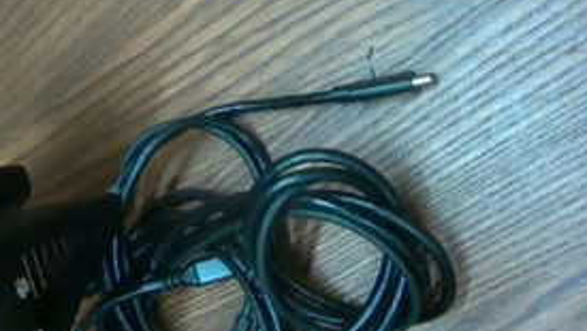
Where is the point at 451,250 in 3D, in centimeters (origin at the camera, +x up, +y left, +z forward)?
(-2.9, -5.3, 26.0)

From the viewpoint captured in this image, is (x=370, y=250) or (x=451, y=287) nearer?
(x=451, y=287)

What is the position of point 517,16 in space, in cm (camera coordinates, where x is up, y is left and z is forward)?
(5.2, -7.5, 25.2)

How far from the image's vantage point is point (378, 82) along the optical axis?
26.6cm

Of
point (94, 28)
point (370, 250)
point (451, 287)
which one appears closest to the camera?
point (451, 287)

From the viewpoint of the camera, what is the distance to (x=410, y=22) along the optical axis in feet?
0.870

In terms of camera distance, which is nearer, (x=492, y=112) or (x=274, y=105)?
(x=492, y=112)

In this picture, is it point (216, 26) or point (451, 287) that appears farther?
point (216, 26)

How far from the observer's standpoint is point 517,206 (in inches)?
9.93

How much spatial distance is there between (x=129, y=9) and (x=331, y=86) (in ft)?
0.345

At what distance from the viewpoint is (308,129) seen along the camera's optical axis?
279 mm

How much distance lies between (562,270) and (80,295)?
16.4cm

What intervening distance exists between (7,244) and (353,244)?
0.128 meters

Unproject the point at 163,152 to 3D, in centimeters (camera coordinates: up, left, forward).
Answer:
(0.6, 5.8, 30.3)

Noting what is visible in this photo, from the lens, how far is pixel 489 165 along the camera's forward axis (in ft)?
0.838

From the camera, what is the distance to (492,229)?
0.255 metres

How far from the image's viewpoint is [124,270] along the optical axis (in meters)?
0.285

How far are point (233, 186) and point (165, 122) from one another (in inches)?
1.55

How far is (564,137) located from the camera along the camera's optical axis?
247 mm

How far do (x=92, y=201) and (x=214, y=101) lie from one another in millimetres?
69

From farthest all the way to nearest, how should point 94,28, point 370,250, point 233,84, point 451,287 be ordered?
point 94,28
point 233,84
point 370,250
point 451,287

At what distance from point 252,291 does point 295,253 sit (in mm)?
28

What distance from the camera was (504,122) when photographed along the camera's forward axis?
254 millimetres
